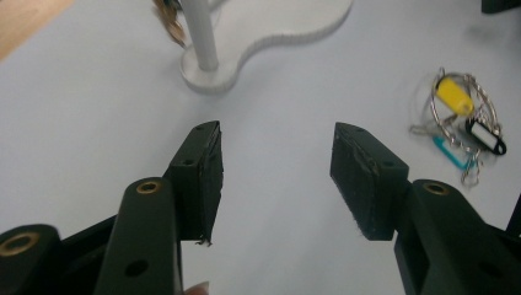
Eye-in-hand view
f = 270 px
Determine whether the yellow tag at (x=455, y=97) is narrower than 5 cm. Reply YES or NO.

YES

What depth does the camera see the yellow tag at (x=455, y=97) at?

28 cm

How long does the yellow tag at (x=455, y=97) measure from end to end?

5 cm

